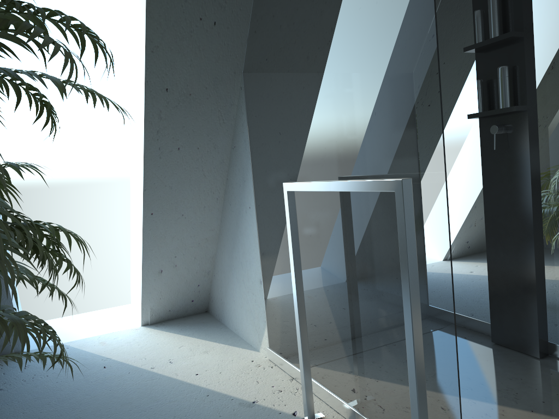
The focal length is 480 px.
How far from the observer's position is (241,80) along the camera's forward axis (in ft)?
7.35

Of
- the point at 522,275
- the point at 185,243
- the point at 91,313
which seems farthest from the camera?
the point at 91,313

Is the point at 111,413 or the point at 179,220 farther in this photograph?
the point at 179,220

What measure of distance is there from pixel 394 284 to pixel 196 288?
6.22 feet

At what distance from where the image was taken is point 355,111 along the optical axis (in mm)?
1463

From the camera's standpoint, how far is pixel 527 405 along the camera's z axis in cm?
172

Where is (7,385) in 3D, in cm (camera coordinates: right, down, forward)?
(-130, 84, 232)

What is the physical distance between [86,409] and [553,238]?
206 centimetres

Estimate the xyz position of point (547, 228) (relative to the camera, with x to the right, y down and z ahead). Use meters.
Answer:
(1.13, 0.08, 2.04)

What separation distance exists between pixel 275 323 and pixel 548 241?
1229 mm

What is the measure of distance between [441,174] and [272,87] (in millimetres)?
980

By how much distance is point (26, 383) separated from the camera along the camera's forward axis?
2318 mm

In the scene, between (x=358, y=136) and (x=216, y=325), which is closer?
(x=358, y=136)

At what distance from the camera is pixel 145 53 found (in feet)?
6.52

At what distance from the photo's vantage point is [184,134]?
90.9 inches

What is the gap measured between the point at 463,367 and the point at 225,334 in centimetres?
130

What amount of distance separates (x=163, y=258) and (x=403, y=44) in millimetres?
1948

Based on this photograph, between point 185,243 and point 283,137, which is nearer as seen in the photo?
point 283,137

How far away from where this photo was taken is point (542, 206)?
2.04m

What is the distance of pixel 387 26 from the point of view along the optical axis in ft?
4.23

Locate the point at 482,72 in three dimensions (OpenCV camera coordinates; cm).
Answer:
(91, -61, 216)

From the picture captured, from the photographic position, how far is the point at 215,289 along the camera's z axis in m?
3.03

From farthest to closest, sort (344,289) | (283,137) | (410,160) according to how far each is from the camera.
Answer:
(283,137) > (344,289) > (410,160)
